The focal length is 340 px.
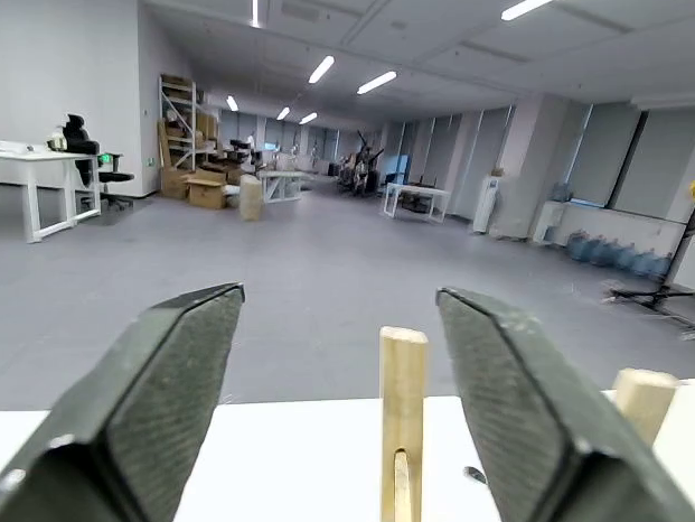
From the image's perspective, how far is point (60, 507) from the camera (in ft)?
0.15

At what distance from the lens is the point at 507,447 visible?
0.202ft

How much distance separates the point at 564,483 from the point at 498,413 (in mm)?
17

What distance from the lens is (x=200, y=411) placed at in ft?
0.24

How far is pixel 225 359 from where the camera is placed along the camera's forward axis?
0.292 feet

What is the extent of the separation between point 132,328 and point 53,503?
0.03 meters

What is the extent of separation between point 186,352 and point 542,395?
0.07m

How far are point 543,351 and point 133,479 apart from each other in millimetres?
73

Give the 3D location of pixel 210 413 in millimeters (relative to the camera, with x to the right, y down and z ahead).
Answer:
(-32, 36, 77)

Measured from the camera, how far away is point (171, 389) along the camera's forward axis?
0.06m

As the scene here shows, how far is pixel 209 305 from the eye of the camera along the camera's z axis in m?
0.08

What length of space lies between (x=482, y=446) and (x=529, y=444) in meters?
0.02

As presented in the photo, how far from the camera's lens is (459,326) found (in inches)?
3.31

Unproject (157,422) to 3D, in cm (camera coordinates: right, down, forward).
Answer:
(-3.4, 2.9, 5.9)

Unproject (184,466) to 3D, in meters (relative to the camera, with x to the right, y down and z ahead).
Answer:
(-0.032, 0.041, 0.065)

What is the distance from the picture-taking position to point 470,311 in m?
0.08

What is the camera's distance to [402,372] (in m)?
0.12
